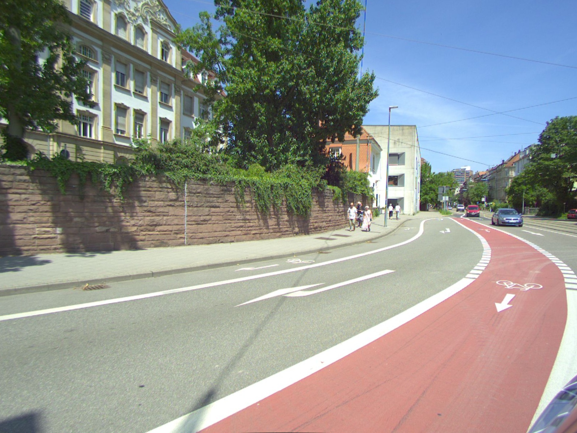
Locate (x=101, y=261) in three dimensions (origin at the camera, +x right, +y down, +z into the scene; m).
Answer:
(-4.79, 1.10, 9.11)

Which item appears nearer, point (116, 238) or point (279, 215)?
point (116, 238)

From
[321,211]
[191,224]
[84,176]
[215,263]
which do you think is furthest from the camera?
[321,211]

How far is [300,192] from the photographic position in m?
16.7

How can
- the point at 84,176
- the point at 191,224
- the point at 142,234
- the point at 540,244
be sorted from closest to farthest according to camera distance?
the point at 84,176 < the point at 142,234 < the point at 191,224 < the point at 540,244

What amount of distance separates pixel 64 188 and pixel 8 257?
2158 millimetres

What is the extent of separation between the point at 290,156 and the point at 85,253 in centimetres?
1391

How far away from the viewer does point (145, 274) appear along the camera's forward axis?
26.5 feet

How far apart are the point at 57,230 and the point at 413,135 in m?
54.4

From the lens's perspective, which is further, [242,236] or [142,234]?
[242,236]

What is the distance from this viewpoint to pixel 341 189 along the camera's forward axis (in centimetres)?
2248

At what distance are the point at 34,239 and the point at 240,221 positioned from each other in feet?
22.0

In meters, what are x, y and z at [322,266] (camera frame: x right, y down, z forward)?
(0.91, 1.27, 9.56)

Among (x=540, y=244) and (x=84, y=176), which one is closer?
(x=84, y=176)

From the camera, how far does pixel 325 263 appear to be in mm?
9991

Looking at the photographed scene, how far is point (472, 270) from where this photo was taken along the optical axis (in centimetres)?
894

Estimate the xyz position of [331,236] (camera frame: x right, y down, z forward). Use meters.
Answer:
(2.05, 0.92, 17.05)

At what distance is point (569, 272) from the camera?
856 centimetres

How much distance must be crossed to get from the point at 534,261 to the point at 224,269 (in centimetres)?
877

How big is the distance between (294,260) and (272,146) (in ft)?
44.7

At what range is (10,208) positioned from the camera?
9391 mm

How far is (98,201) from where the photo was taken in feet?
34.7

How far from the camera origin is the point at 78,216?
10.3m
